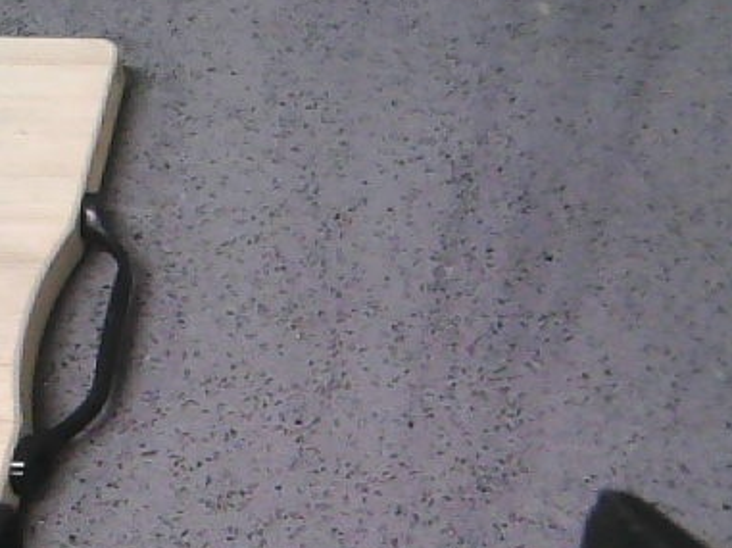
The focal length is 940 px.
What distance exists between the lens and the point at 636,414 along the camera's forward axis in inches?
11.74

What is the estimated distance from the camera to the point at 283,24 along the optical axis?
16.47 inches

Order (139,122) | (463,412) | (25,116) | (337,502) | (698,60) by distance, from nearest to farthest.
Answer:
(337,502) → (463,412) → (25,116) → (139,122) → (698,60)

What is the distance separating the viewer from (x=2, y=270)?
306 millimetres

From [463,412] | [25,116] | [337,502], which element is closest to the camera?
[337,502]

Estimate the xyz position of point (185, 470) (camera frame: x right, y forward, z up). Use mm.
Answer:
(-55, 282, -60)

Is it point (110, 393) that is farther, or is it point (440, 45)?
point (440, 45)

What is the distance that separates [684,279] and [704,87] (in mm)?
102

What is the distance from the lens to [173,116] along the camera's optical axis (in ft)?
1.248

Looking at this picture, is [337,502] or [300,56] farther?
[300,56]

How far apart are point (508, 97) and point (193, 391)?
181 mm

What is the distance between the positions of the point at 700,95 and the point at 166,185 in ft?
0.709

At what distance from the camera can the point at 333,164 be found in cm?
36.4

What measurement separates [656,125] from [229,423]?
20.7cm

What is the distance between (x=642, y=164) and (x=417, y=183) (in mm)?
86

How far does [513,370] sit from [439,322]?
3.0 cm

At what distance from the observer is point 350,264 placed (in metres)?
0.334

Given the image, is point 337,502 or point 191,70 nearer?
point 337,502

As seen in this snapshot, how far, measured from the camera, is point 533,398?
30.1cm

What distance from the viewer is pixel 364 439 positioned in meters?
0.290

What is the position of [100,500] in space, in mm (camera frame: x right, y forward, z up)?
(-79, 275, -68)

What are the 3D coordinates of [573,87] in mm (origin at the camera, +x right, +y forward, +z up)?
(84, 394, 76)

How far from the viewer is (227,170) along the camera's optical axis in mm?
362
